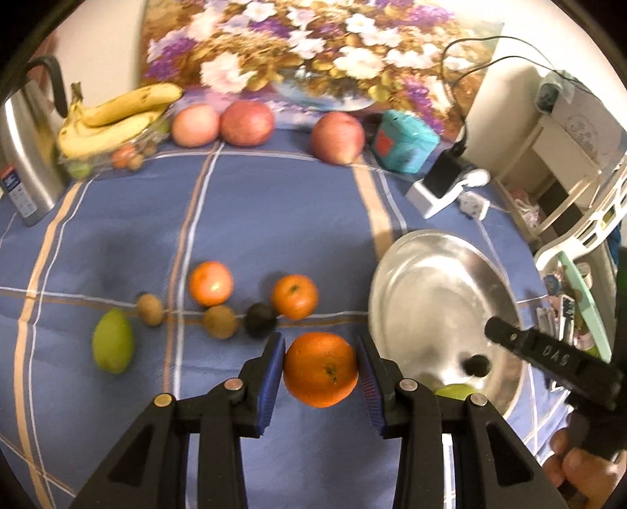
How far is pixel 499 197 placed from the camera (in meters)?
0.454

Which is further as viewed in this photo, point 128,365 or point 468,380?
point 468,380

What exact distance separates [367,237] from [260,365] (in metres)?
0.199

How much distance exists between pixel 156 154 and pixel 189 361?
29.0 cm

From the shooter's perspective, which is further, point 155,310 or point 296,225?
point 296,225

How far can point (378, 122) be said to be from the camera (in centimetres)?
34.6

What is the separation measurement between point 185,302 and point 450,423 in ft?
0.661

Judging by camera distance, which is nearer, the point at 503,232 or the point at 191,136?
the point at 191,136

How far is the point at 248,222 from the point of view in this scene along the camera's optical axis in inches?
9.23

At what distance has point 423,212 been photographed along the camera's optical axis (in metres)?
0.310

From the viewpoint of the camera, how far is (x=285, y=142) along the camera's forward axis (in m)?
0.321

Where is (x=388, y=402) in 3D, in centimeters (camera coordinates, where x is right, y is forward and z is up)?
(2.4, 7.0, -4.3)

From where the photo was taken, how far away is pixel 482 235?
338 mm

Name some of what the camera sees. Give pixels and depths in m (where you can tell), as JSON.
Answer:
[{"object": "clear tray", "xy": [98, 158]}, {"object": "orange", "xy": [320, 369], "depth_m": 0.106}, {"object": "blue checked cloth", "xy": [243, 211], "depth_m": 0.239}]

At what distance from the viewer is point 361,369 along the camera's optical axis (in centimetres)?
10.6

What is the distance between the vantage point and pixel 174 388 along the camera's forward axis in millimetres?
148

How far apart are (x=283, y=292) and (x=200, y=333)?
0.252 feet

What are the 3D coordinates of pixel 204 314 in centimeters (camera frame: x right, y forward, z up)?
(-8.7, 17.0, -3.1)
